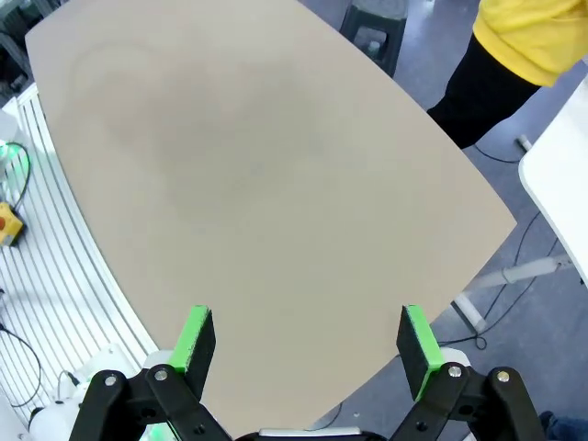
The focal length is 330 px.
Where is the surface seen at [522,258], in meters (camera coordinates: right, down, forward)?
(1.110, 0.166, 1.374)

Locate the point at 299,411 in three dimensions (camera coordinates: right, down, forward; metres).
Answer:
(0.006, 0.272, 0.436)

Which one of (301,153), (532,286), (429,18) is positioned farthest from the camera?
(429,18)

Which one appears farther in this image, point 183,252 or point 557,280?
point 557,280

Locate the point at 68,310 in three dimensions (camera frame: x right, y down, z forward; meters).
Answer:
(-0.484, 0.181, 0.580)

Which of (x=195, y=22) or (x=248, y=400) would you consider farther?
(x=195, y=22)

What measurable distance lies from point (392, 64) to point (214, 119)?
1324 mm

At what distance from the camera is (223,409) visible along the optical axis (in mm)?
432

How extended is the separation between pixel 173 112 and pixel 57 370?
1.966ft

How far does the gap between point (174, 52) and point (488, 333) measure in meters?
1.573

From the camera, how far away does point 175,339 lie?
45.6cm

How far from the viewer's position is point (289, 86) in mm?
569

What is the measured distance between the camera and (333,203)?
51.7 centimetres

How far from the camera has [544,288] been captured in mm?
1351

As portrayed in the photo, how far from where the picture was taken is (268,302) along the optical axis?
476 mm

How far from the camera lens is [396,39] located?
1.351 meters

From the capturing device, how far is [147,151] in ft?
1.735

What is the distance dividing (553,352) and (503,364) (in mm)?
352

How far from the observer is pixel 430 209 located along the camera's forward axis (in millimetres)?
521

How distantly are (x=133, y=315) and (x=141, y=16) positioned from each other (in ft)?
2.204

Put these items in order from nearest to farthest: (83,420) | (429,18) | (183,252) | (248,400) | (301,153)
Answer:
(83,420), (248,400), (183,252), (301,153), (429,18)

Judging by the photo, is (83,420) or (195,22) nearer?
(83,420)

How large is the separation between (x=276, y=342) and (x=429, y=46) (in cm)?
194.0
